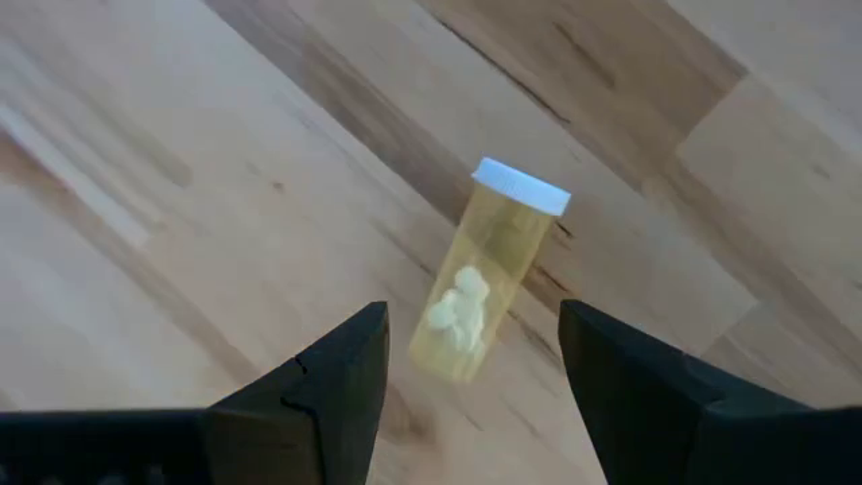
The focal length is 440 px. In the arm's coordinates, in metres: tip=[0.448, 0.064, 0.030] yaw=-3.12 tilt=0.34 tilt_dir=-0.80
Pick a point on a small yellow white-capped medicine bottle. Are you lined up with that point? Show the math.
Small yellow white-capped medicine bottle: pixel (481, 275)
Spot straight below the gripper: (494, 291)
Offset right in the image ~ -0.004 m
Offset up in the image ~ 0.005 m
Image right, in the arm's axes = (cos(yaw), sin(yaw)) = (cos(-3.12), sin(-3.12)) = (-1.000, -0.022)
Image up, in the arm's axes = (-sin(yaw), cos(yaw)) = (0.022, -1.000)
Move = offset right * image right + offset up * image up = -0.004 * (-1.000, -0.022) + 0.005 * (0.022, -1.000) = (0.004, -0.005) m
New position = tip + move = (0.448, 0.064) + (0.004, -0.005) = (0.452, 0.059) m
Distance to move = sqrt(0.004**2 + (-0.005)**2) = 0.006 m
Lined up (within 0.02 m)? 0.006 < 0.02, so yes
